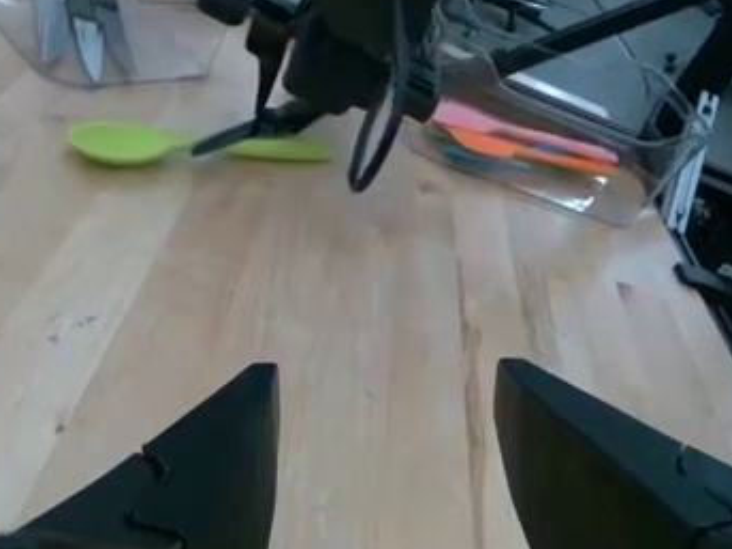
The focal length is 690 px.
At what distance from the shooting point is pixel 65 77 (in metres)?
0.48

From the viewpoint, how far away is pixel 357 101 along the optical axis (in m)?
0.43

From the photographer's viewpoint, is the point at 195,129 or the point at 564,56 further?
the point at 564,56

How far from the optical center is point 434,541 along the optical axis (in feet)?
1.02

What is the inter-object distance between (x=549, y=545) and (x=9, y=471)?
0.775ft

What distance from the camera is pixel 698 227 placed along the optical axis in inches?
32.20

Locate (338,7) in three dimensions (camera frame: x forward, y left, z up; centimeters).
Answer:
(36.4, 1.5, 14.2)

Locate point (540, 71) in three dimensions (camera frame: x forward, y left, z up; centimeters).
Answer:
(77.1, -19.1, 22.4)

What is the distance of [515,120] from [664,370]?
0.31 m

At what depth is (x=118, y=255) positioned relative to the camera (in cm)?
36.8

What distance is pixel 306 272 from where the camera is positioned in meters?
0.42

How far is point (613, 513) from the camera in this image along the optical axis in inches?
2.84

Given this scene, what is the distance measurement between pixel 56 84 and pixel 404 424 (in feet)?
1.11

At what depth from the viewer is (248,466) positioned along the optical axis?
81mm

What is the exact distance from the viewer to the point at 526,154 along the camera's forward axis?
0.65 meters

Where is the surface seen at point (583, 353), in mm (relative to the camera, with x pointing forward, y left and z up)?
(471, -144, -52)

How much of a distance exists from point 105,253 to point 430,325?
196 millimetres

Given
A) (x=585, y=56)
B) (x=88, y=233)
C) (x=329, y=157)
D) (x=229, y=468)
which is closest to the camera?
(x=229, y=468)

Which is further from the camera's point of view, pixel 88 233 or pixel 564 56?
pixel 564 56

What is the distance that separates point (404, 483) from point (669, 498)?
27.5cm

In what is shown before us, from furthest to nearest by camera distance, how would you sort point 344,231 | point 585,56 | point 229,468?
point 585,56 > point 344,231 > point 229,468

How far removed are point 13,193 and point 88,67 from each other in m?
0.17
